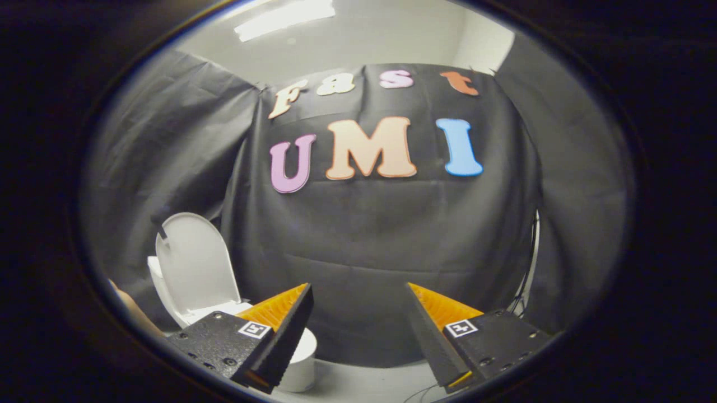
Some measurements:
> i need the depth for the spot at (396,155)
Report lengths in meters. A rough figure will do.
Depth: 0.66 meters.
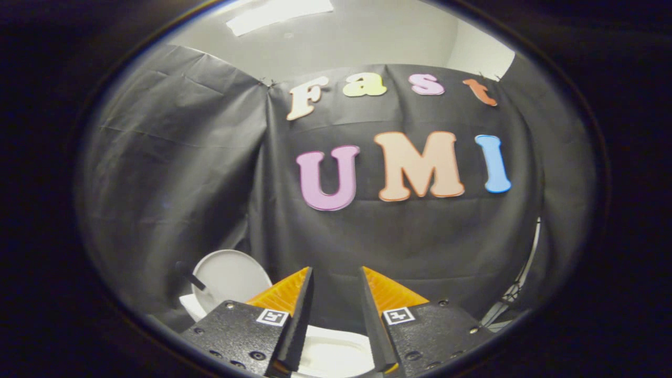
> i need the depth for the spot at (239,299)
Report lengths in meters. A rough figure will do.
Depth: 0.36 meters.
